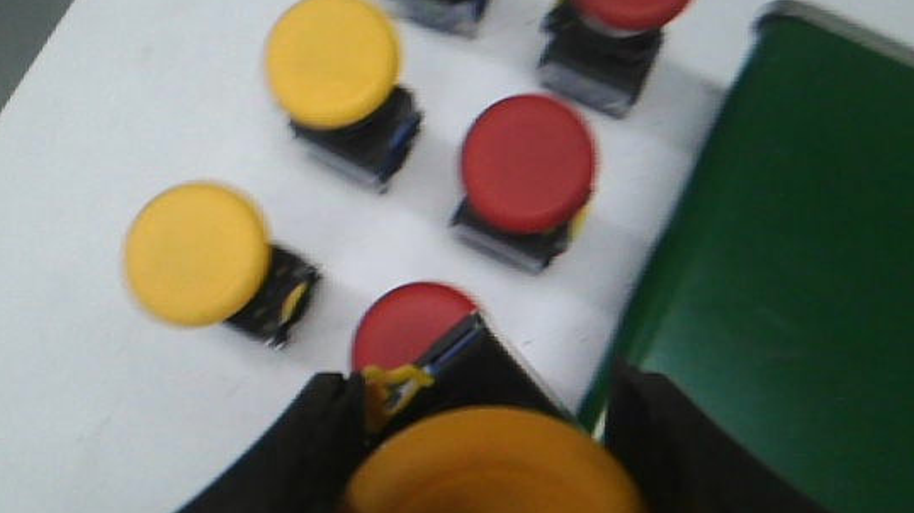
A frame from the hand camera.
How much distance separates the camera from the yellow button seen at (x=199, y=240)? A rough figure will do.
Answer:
0.22 m.
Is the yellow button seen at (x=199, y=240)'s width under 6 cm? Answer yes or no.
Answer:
Yes.
